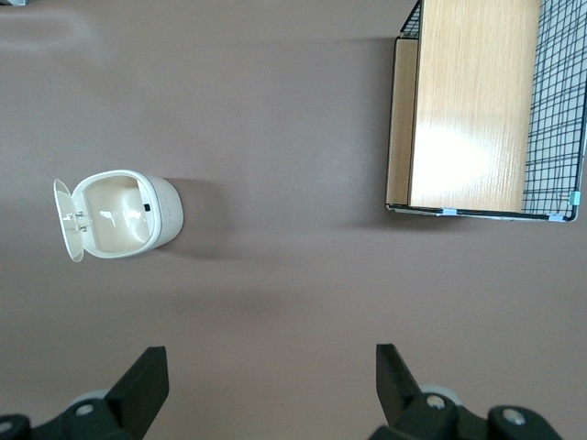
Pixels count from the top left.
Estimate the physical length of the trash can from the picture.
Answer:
Around 18.6 centimetres.
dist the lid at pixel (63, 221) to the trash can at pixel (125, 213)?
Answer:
Around 10.8 centimetres.
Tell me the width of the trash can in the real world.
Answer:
Around 12.9 centimetres.
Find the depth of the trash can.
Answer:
Around 57.9 centimetres.
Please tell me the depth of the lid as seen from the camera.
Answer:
Around 47.8 centimetres.
